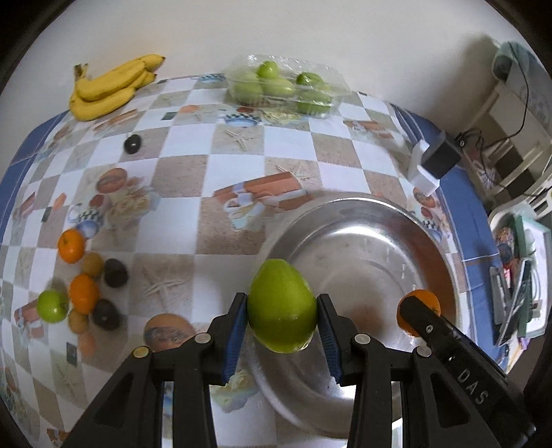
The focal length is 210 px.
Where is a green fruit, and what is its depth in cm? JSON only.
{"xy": [282, 315], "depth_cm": 10.2}
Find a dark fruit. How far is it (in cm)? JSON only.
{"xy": [116, 274], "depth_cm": 14.5}
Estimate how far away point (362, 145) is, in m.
0.282
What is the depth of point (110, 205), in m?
0.184
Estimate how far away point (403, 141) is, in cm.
31.6
